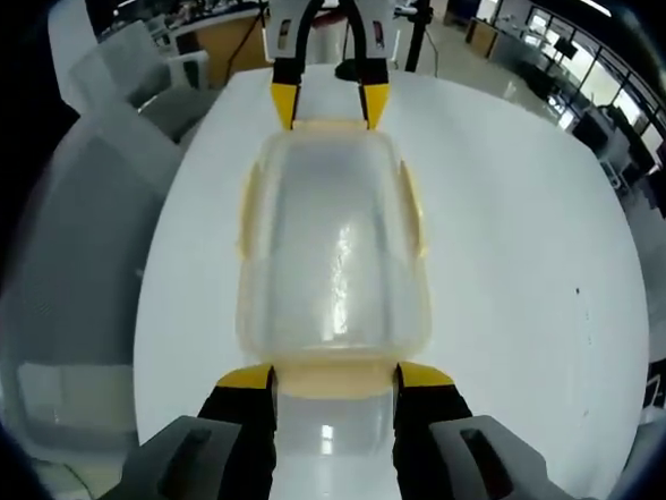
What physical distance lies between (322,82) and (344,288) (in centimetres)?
39.4

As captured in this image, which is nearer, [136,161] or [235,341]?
[235,341]

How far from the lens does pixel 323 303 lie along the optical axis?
16.2cm

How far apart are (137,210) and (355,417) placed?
1.107 ft

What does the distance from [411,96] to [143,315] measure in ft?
1.729

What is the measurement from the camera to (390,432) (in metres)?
0.167

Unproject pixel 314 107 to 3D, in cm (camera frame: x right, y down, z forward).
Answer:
(-2.9, -22.4, 32.9)

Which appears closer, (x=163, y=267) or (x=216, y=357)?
(x=216, y=357)

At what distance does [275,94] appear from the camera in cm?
15.9

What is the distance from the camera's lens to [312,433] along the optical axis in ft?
0.545

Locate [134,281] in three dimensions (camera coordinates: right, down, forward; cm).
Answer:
(-24.4, 3.8, 21.8)

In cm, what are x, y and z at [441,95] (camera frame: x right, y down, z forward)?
(21.8, -31.1, 37.5)

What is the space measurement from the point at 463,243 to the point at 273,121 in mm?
306

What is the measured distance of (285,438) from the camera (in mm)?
163

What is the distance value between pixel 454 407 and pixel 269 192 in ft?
0.667

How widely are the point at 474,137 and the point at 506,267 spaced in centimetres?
23.1

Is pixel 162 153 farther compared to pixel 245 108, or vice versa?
pixel 245 108

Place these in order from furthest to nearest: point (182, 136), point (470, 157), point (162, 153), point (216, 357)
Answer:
1. point (182, 136)
2. point (470, 157)
3. point (162, 153)
4. point (216, 357)

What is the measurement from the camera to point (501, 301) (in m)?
0.216

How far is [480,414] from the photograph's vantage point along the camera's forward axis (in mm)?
167

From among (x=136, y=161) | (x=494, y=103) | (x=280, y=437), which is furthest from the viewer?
(x=494, y=103)

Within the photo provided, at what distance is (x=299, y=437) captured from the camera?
0.164m

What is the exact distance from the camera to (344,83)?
367 millimetres
